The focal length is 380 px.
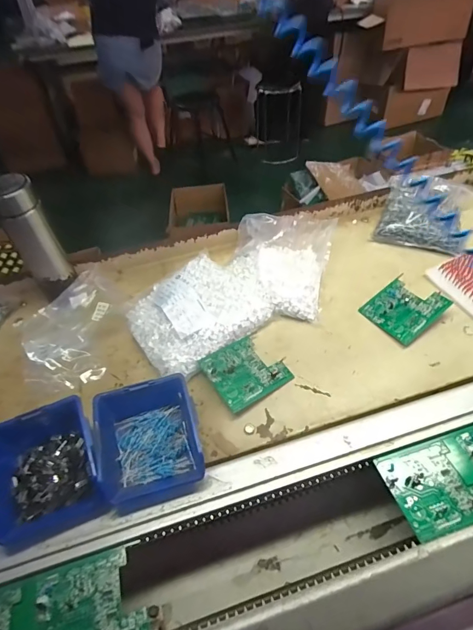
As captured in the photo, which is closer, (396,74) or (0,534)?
(0,534)

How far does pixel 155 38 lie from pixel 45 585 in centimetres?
191.5

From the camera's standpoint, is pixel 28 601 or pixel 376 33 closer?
pixel 28 601

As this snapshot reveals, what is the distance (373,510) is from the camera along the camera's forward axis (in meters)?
0.518

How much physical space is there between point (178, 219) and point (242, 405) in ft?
3.827

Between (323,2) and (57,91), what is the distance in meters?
1.376

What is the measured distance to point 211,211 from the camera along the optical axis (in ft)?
5.161

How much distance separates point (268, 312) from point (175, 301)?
148 mm

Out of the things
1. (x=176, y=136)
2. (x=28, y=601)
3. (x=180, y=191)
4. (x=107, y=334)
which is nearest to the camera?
(x=28, y=601)

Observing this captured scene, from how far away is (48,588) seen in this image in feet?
1.302

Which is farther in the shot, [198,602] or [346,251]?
[346,251]

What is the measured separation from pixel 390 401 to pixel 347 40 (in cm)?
248.3

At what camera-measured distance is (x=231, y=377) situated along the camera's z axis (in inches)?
21.25

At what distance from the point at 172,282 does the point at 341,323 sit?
27.9 centimetres

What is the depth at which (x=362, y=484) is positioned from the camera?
1.710ft

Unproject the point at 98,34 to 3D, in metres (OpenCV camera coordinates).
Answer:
(-0.529, -1.074, 1.459)

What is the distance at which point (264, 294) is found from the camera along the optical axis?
619 millimetres

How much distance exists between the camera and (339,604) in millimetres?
369

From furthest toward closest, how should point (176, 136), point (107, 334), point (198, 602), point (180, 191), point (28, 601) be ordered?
point (176, 136) → point (180, 191) → point (107, 334) → point (198, 602) → point (28, 601)

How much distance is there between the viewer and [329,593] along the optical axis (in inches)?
14.77

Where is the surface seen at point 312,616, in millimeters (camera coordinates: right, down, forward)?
(73, 288, 362)

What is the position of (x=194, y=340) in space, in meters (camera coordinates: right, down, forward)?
(-0.063, 0.037, 0.558)

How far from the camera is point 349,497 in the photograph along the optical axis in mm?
520
